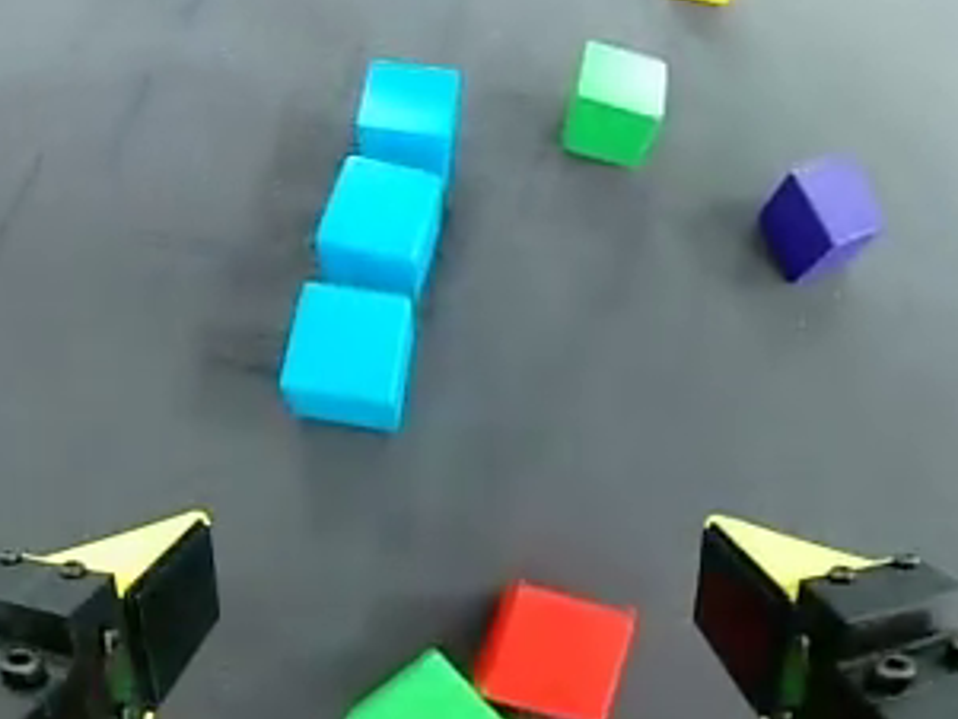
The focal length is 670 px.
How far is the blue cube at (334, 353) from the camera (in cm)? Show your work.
Real size ≈ 3.2 cm
Edges: (288, 346), (408, 366)
Apparent size = √((408 − 288)² + (366 − 346)²) = 122 px
Depth = focal length × real size / apparent size = 670 × 3.2 / 122 = 17.6 cm
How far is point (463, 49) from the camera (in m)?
0.263
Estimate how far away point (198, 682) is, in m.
0.154
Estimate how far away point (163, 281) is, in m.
0.209
